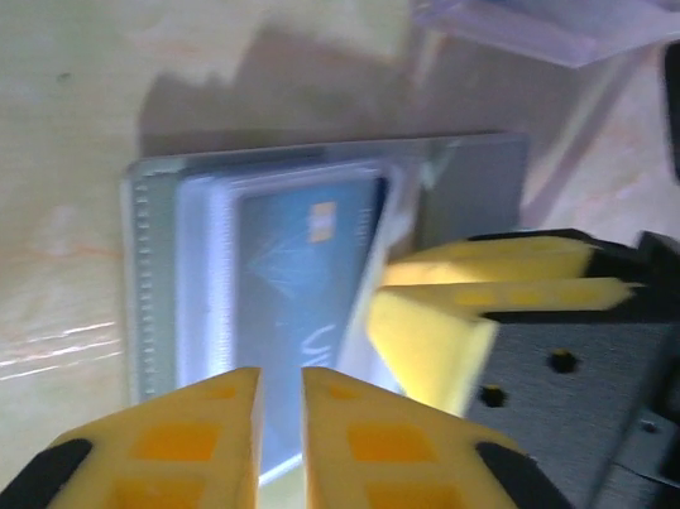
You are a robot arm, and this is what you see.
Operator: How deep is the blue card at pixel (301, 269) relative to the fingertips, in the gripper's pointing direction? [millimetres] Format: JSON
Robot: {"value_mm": 42}
